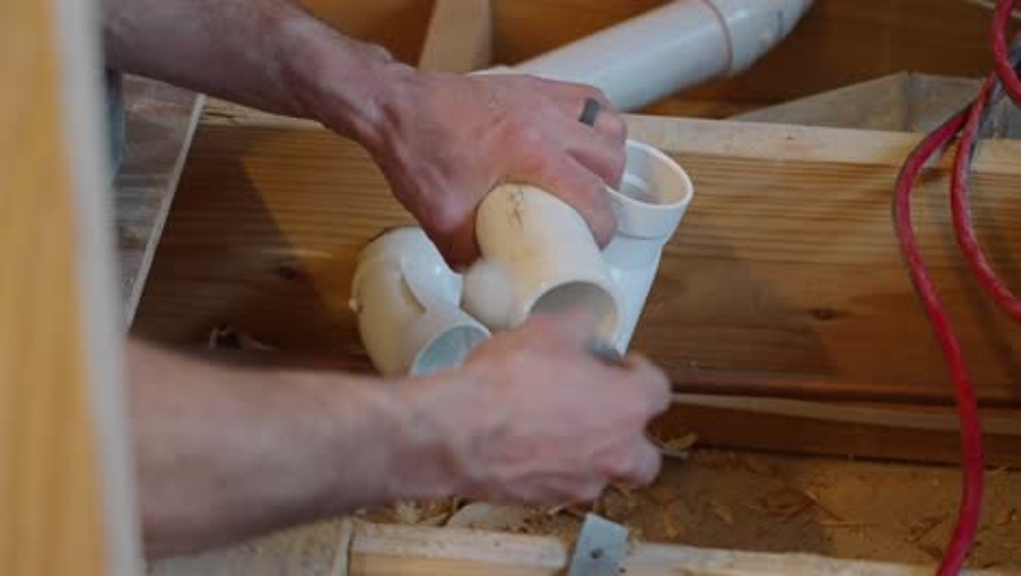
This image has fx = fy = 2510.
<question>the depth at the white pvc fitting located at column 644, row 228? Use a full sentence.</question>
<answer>From the lens, the white pvc fitting located at column 644, row 228 is about 1.03 m away.</answer>
